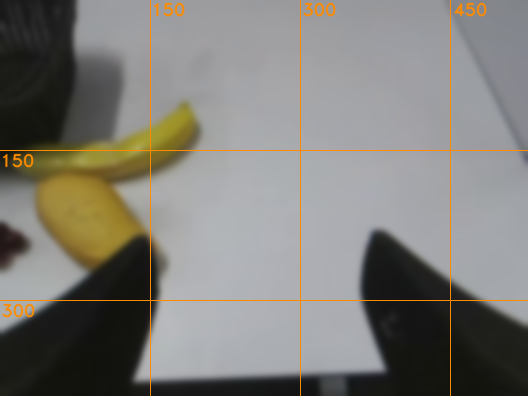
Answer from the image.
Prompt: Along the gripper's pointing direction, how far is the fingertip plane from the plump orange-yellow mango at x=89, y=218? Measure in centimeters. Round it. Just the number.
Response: 18

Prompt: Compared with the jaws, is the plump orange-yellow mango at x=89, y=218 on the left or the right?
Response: left

